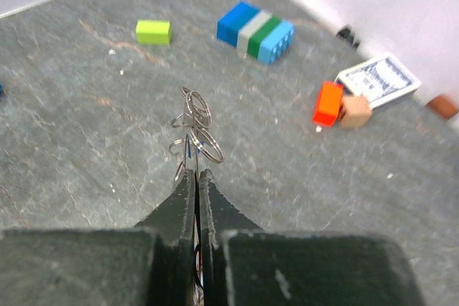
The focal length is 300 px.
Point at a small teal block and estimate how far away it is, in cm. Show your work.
Position in the image: (277, 41)
Edge pixels: (259, 60), (292, 25)
Apparent size = √((292 − 259)² + (60 − 25)²) = 48 px
Physical size ≈ 7.0 cm
Depth = focal length × physical size / apparent size = 300 × 7.0 / 48 = 43.8 cm
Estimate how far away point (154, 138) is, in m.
0.382
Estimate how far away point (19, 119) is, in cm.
40.0
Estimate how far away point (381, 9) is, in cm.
43.0
